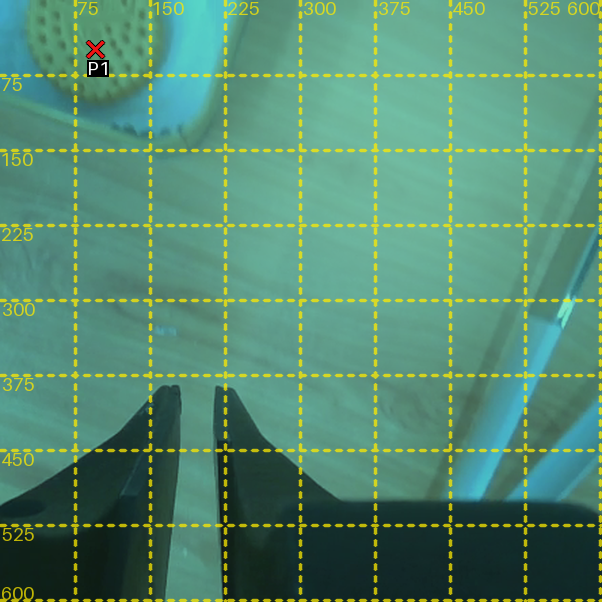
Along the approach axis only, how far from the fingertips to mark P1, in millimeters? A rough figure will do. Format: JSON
{"answer_mm": 123}
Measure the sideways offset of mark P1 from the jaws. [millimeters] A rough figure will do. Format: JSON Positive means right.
{"right_mm": -38}
